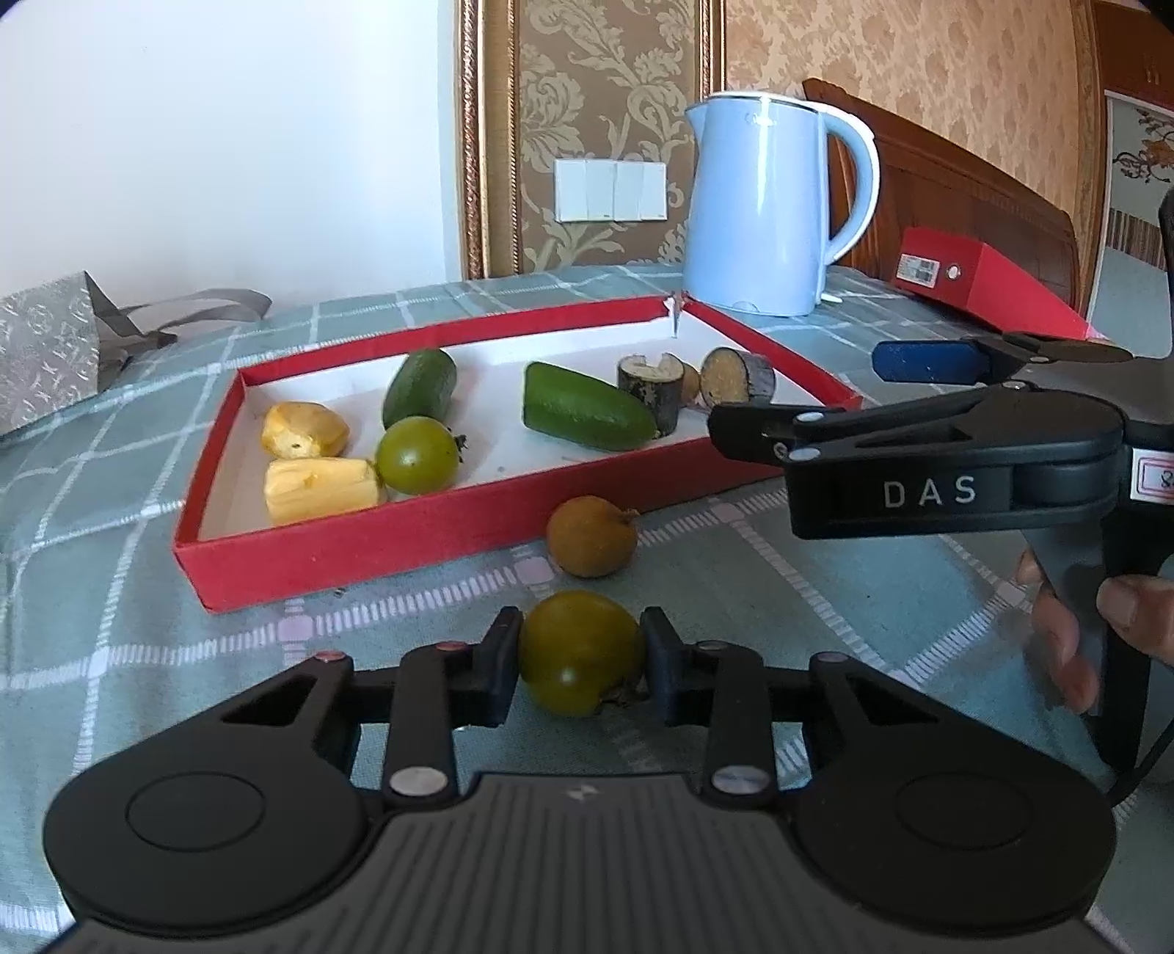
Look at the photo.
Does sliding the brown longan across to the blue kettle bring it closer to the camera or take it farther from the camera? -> farther
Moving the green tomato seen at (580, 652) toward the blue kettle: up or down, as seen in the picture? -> up
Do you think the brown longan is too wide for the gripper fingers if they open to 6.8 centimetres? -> nope
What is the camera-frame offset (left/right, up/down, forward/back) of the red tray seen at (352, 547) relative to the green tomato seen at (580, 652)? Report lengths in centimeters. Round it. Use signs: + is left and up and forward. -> [+8, +2, +5]
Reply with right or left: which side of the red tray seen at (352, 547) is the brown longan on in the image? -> right
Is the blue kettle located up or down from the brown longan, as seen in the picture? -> up
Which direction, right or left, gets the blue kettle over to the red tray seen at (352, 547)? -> left
